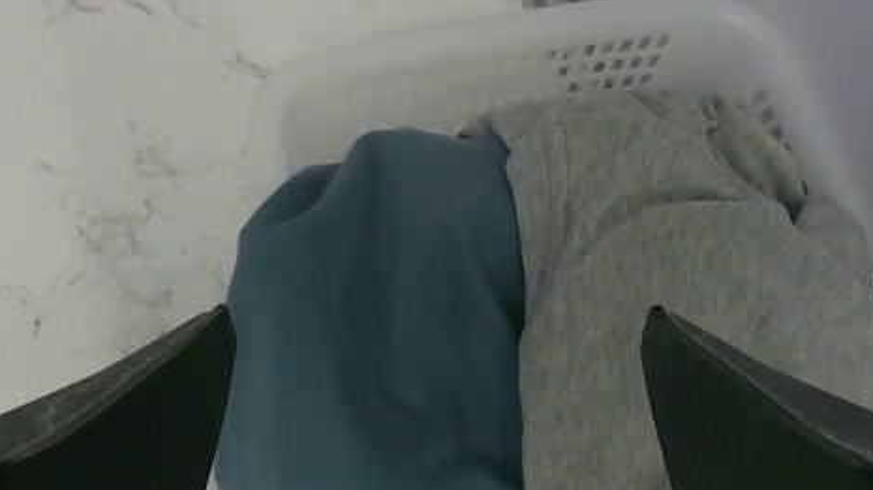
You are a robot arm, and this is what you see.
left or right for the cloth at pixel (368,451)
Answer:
left
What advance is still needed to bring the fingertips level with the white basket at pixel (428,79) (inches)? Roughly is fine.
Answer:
7 in
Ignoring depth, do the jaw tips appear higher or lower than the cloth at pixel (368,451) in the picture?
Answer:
higher
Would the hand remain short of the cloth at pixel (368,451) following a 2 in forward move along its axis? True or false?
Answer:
false
